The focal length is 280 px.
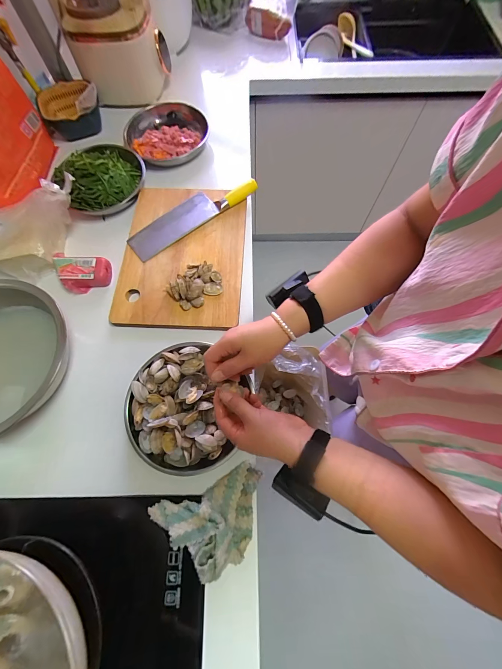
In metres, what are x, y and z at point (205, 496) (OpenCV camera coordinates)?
(-0.071, 0.254, 0.433)

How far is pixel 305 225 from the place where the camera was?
4.701 feet

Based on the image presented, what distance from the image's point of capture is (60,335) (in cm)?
54.7

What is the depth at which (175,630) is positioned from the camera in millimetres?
480

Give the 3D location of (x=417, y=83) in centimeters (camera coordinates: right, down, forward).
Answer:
(55.4, -83.7, 92.2)

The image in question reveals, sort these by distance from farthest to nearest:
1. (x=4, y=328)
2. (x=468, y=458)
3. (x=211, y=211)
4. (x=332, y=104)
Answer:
(x=332, y=104) > (x=211, y=211) > (x=4, y=328) > (x=468, y=458)

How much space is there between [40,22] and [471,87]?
4.213ft

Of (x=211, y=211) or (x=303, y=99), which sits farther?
(x=303, y=99)

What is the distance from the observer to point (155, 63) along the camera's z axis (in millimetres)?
784

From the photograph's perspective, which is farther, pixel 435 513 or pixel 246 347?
pixel 246 347

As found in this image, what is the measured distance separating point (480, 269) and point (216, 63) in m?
1.28

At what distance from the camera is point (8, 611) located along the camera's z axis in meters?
0.32

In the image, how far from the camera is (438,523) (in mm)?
260

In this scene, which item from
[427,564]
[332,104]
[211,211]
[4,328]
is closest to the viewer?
[427,564]

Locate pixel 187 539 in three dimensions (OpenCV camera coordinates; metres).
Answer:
(-0.092, 0.297, 0.402)

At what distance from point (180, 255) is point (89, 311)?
23.3 cm

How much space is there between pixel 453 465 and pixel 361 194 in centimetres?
136.5

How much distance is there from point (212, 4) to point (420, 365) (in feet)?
4.43

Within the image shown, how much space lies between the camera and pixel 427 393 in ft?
0.94

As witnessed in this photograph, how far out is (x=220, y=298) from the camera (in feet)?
1.82

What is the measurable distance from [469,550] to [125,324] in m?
0.58

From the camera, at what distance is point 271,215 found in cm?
131.4

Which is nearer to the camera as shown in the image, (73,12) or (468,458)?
(468,458)
